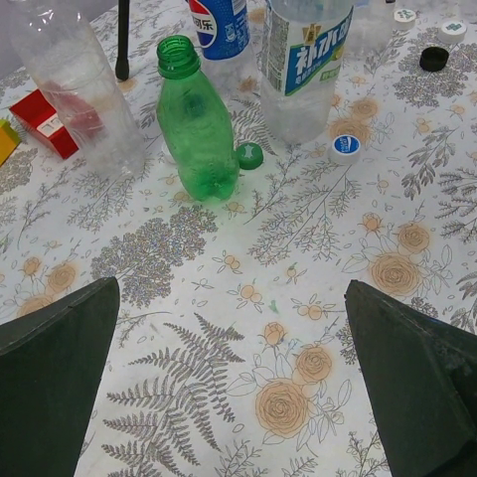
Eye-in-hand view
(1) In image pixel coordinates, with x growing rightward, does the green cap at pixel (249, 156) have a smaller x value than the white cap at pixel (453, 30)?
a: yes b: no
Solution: a
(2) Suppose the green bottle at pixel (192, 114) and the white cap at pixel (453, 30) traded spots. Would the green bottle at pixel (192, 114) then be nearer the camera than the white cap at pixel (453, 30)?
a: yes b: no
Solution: b
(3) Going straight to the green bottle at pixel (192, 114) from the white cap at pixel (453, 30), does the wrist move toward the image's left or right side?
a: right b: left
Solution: b
